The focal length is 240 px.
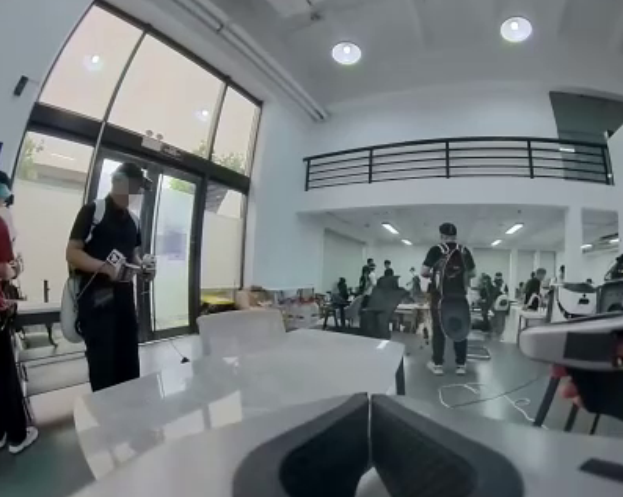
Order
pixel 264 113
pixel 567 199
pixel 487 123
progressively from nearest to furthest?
1. pixel 567 199
2. pixel 487 123
3. pixel 264 113

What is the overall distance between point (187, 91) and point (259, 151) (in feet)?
5.407

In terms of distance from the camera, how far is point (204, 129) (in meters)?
3.805

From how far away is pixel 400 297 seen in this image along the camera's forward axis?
236.2 centimetres

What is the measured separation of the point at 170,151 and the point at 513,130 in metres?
5.732

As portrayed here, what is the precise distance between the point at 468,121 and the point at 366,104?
89.91 inches

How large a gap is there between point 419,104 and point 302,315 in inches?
193.49

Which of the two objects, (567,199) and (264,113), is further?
(264,113)

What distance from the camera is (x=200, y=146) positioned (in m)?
3.754

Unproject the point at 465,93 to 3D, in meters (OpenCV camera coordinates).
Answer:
(2.908, -3.306, 3.800)

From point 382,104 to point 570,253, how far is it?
476.5 cm

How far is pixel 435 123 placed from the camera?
4.069 metres

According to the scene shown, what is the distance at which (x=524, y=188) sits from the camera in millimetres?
2870

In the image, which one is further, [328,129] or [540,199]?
[328,129]

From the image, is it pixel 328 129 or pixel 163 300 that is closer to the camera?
pixel 163 300

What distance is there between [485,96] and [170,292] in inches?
259.18

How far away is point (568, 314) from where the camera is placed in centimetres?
183.4

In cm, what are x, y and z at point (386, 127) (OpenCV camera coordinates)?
(147.8, -259.3, 462.5)

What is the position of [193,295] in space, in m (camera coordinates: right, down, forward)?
(-1.863, 0.694, 3.639)

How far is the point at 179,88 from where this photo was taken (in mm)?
3347

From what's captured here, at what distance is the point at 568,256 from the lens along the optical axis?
8.042 ft

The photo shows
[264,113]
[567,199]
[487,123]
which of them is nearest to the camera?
[567,199]

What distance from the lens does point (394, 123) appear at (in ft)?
14.904
